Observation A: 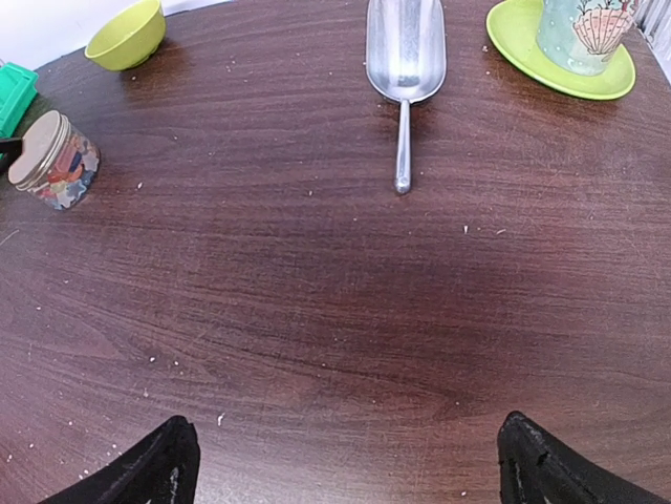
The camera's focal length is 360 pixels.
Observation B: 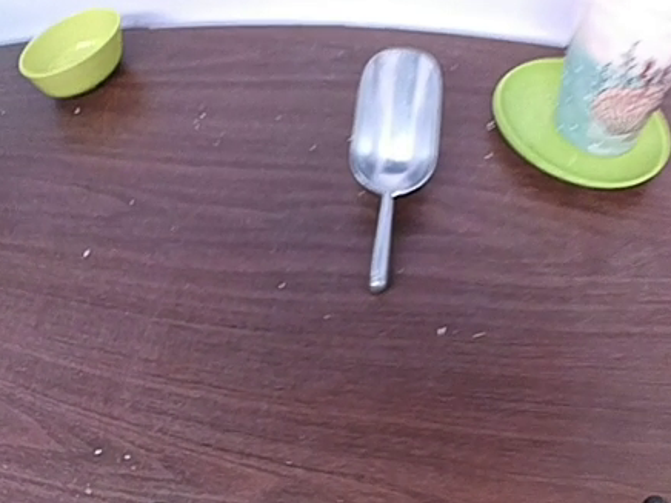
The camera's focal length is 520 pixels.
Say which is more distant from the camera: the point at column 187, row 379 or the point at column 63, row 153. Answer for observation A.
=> point at column 63, row 153
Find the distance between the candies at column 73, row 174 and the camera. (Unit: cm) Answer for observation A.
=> 26.6
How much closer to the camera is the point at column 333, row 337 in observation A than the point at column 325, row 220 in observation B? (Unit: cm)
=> 16.0
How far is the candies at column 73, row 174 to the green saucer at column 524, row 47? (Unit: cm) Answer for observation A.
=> 43.8
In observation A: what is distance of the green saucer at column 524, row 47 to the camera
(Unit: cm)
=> 26.3
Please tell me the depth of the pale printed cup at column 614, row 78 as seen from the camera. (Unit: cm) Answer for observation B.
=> 30.4
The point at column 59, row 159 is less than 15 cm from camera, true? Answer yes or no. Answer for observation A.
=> no
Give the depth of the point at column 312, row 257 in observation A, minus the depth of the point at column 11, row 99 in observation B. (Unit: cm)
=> -26.6
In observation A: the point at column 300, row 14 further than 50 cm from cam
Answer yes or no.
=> no
